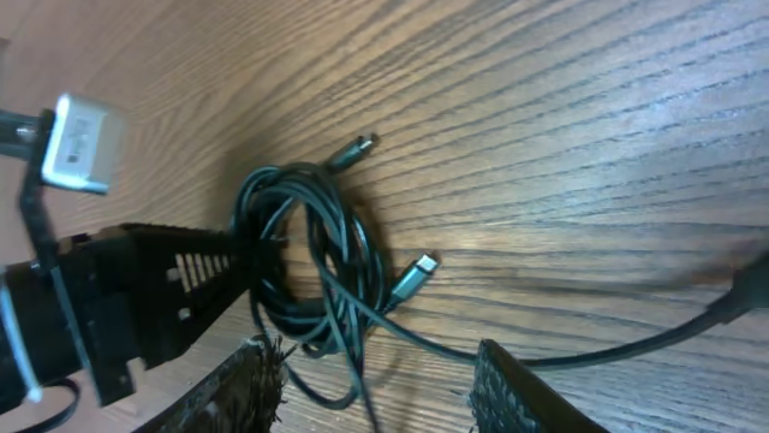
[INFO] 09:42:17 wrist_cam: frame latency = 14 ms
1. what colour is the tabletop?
Brown
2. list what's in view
Bundled black cable with connectors, wooden surface, black gripper parts
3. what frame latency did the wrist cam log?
14 ms
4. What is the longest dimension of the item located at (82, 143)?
0.041 m
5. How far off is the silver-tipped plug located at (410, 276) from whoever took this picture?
0.190 m
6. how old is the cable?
Can't tell the cable's age from a photo.
